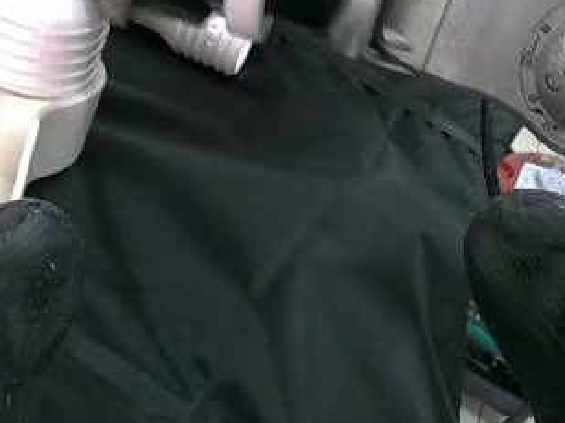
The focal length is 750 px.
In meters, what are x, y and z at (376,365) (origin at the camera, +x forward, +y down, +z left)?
(0.292, 0.058, -0.035)

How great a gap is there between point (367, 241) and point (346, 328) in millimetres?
55

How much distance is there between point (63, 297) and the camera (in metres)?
0.091

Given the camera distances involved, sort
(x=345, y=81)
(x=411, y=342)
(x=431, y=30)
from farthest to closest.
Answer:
1. (x=345, y=81)
2. (x=411, y=342)
3. (x=431, y=30)

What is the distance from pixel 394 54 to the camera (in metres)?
0.234

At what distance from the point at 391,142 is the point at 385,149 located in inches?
0.43

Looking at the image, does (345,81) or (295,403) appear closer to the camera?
(295,403)

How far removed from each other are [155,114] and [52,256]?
26.6 cm

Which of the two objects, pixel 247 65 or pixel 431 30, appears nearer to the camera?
pixel 431 30

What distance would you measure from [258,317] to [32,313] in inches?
8.13

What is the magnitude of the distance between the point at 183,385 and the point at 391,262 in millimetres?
126

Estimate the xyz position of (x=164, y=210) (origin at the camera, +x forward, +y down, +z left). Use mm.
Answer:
(301, 0, 48)

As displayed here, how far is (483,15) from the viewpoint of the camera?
215mm

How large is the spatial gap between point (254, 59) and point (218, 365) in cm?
21.5

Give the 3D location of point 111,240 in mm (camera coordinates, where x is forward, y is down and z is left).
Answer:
(276, 11, 64)

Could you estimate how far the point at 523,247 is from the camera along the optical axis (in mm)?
92

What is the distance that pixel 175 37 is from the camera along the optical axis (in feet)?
1.212

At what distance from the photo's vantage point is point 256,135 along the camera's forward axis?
0.366 metres

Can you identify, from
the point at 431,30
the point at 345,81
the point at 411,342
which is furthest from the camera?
the point at 345,81

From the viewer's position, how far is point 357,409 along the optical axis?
27.5 cm

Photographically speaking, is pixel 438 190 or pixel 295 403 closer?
pixel 295 403

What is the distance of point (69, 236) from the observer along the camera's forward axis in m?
0.096

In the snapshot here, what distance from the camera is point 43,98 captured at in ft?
0.830
